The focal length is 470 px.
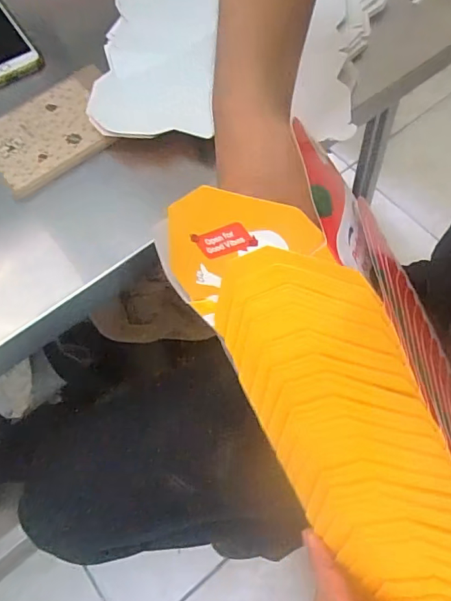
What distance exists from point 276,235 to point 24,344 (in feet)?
0.897

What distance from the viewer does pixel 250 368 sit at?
0.266 metres

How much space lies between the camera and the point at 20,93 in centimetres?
54.8

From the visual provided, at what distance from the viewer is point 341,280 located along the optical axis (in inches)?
8.82

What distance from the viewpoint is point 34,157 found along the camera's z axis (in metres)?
0.471

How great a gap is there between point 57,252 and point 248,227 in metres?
0.871

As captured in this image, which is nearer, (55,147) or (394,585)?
(394,585)

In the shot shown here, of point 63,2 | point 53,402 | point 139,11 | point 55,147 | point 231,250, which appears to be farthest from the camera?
point 53,402

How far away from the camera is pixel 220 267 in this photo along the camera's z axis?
0.818 feet

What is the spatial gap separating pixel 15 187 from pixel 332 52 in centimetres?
33.8

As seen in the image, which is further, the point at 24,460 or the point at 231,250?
the point at 24,460

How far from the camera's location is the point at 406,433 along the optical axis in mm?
233

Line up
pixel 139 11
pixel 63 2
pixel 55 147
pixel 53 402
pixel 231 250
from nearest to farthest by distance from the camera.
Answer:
pixel 231 250, pixel 55 147, pixel 139 11, pixel 63 2, pixel 53 402

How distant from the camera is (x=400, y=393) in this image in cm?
22.9

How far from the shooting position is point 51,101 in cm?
50.6

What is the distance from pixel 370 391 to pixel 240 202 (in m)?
0.114

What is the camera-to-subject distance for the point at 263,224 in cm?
22.2

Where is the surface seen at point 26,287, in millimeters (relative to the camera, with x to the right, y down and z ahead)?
(-411, -30, 1028)

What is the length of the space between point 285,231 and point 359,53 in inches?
15.11

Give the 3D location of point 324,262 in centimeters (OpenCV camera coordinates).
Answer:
(4.8, -1.8, 22.2)

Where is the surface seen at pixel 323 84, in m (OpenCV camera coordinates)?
(0.093, -0.204, 0.432)

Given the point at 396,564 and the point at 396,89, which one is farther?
the point at 396,89

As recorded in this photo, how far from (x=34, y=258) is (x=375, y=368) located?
0.921 meters
